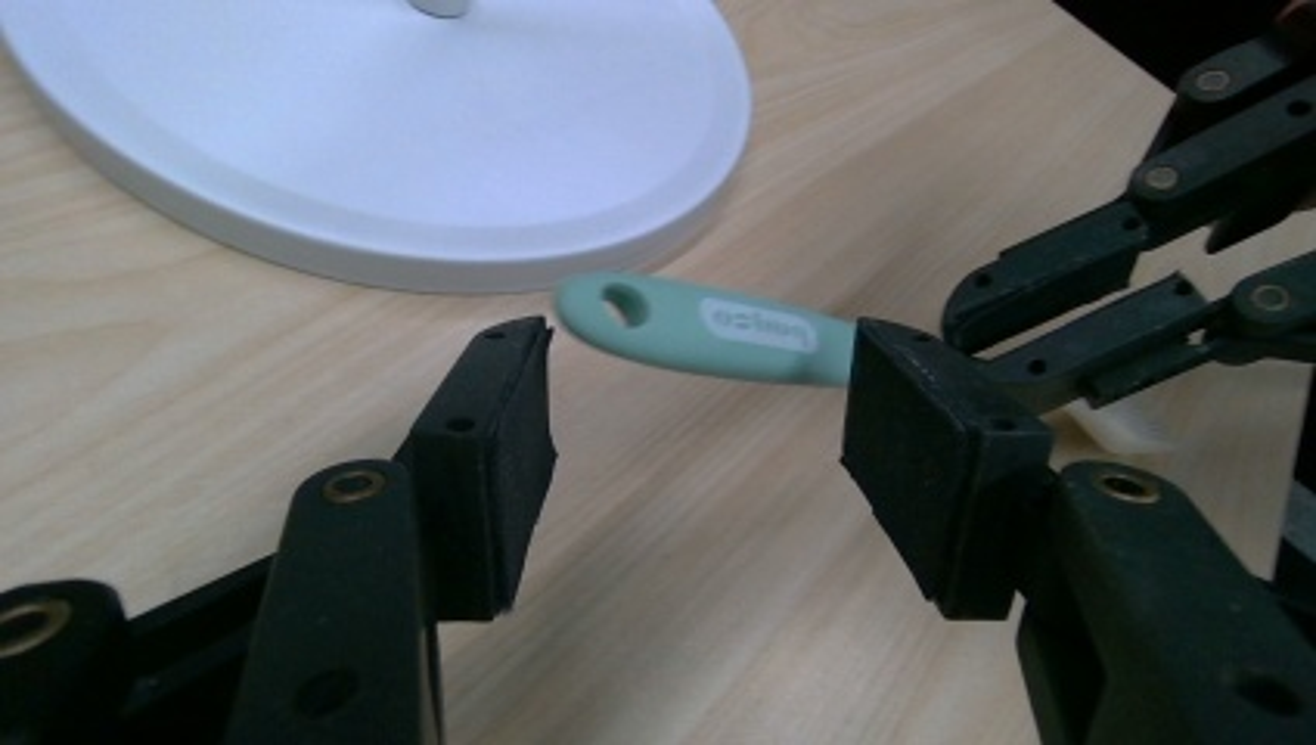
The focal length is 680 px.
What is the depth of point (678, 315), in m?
0.097
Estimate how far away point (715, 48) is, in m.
0.241
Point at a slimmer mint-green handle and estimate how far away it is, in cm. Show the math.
Pixel: (675, 324)
Opposite edges: (696, 369), (710, 287)
Size in pixels = sqrt((710 - 696)^2 + (369 - 287)^2) = 83 px
True size ≈ 1.3 cm
Depth = focal length * true size / size in pixels = 680 * 1.3 / 83 = 10.7 cm
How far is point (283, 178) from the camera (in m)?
0.154
